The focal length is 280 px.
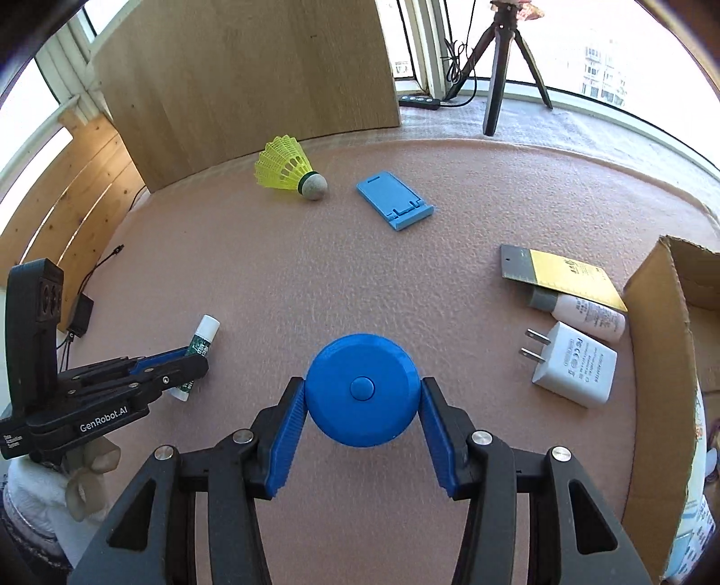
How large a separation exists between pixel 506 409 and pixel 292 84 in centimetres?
41.6

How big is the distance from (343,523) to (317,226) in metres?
0.229

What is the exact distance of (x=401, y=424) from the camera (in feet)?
0.342

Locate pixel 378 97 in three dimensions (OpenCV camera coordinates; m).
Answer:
(0.021, -0.267, 0.270)

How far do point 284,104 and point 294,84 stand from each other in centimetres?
3.4

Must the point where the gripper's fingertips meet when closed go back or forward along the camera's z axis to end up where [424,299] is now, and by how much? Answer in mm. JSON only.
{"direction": "forward", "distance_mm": 51}

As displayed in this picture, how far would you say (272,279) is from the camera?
22.0cm

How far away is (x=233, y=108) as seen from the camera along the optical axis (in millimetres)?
298

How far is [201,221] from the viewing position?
302 millimetres

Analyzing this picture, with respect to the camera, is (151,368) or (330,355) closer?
(330,355)

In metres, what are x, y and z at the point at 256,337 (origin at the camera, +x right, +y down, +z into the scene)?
(-0.079, 0.019, 0.198)

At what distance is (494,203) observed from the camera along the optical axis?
20.4cm

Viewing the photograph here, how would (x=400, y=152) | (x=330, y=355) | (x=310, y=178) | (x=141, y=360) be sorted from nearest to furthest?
(x=330, y=355)
(x=141, y=360)
(x=310, y=178)
(x=400, y=152)

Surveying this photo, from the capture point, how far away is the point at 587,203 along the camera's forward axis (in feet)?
0.597

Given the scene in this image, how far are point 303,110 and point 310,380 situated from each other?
35.9 centimetres

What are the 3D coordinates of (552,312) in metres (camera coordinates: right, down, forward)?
(0.120, 0.000, 0.144)

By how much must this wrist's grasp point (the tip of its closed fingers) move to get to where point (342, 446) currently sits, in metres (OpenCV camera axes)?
(-0.012, 0.042, 0.020)

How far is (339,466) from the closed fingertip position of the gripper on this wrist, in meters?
0.057

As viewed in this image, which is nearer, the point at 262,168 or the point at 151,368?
the point at 151,368

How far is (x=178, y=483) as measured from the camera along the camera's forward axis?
55mm

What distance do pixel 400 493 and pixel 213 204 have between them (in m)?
0.378

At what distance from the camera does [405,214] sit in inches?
8.48

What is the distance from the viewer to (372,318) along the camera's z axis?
0.182 meters

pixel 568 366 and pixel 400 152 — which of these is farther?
pixel 400 152

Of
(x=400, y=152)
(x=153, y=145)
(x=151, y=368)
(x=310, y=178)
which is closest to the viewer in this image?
(x=151, y=368)

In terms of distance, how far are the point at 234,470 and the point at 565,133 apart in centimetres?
46.3

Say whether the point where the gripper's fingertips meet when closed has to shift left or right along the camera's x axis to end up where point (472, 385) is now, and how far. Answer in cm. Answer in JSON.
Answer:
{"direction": "right", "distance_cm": 6.3}
